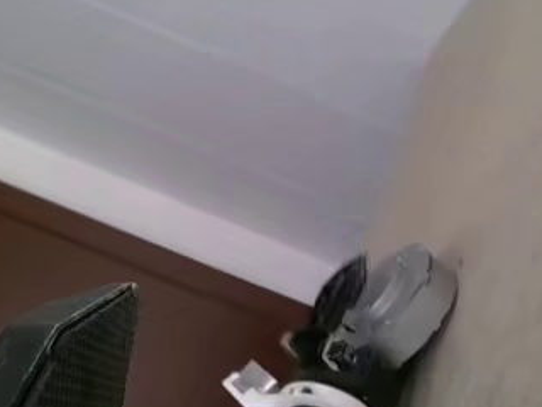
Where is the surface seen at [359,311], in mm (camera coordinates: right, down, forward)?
(53, 64, 390)

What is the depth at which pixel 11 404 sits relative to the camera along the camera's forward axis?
64 millimetres

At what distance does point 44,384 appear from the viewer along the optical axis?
0.224 ft

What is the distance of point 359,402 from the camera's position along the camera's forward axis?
366mm

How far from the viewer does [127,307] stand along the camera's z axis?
9.8 centimetres

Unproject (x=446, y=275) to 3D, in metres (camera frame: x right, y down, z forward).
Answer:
(0.102, 0.042, 0.381)

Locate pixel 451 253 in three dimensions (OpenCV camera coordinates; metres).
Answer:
(0.121, 0.034, 0.443)

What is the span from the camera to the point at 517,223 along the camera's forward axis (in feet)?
1.121

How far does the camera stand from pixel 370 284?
0.405 m

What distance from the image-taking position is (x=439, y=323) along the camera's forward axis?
0.375 metres

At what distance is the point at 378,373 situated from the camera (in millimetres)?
375

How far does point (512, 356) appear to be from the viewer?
28.4 centimetres
